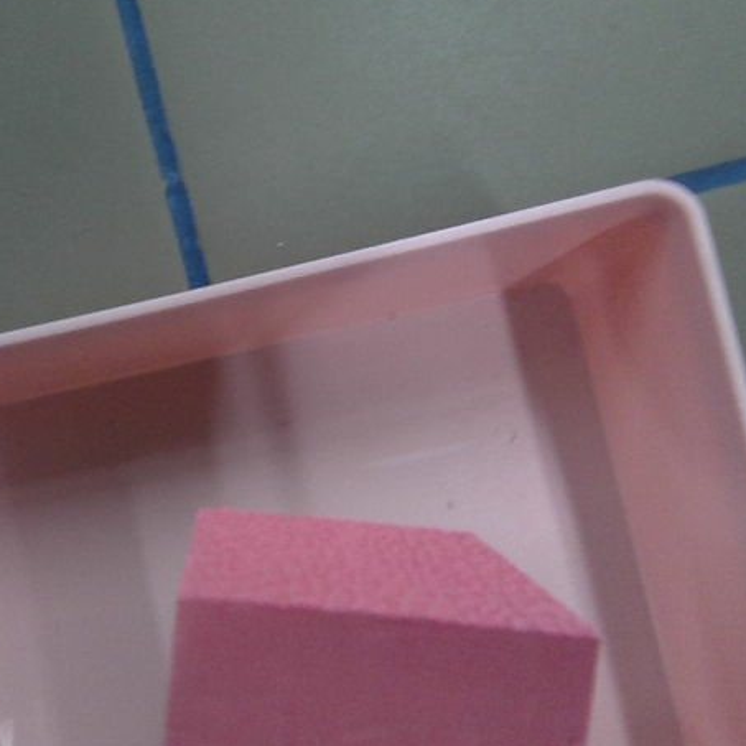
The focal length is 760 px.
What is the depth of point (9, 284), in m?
0.355
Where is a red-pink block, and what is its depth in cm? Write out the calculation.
Location: (349, 648)
Edge pixels: (176, 642), (591, 679)
Span in pixels = sqrt((591 - 176)^2 + (679 - 642)^2) = 417 px
True span ≈ 5.2 cm
Distance = focal length * true span / span in pixels = 760 * 5.2 / 417 = 9.5 cm
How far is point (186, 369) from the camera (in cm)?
34.2
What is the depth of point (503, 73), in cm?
33.6
